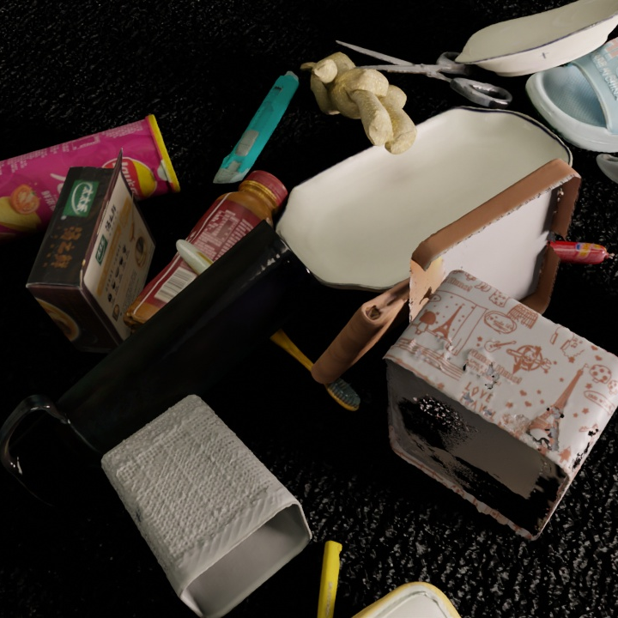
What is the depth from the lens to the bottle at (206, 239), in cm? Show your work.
Edges: (123, 318), (284, 185)
Real size across the line of sight ≈ 17.3 cm
Size in the image = √((284 − 123)² + (318 − 185)²) = 209 px
Focal length ≈ 790 px
Distance from the camera = focal length × real size ÷ size in the image = 790 × 17.3 ÷ 209 = 65.4 cm
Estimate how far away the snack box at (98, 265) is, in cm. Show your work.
Edges: (122, 155), (65, 337)
Real size across the line of sight ≈ 14.9 cm
Size in the image = √((122 − 65)² + (337 − 155)²) = 191 px
Distance from the camera = focal length × real size ÷ size in the image = 790 × 14.9 ÷ 191 = 61.6 cm
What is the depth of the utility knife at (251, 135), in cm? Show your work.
Edges: (296, 75), (224, 184)
Real size across the line of sight ≈ 12.6 cm
Size in the image = √((296 − 224)² + (184 − 75)²) = 131 px
Distance from the camera = focal length × real size ÷ size in the image = 790 × 12.6 ÷ 131 = 76.0 cm
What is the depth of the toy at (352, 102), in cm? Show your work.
Edges: (302, 64), (415, 139)
Real size across the line of sight ≈ 12.5 cm
Size in the image = √((415 − 302)² + (139 − 64)²) = 136 px
Distance from the camera = focal length × real size ÷ size in the image = 790 × 12.5 ÷ 136 = 72.6 cm
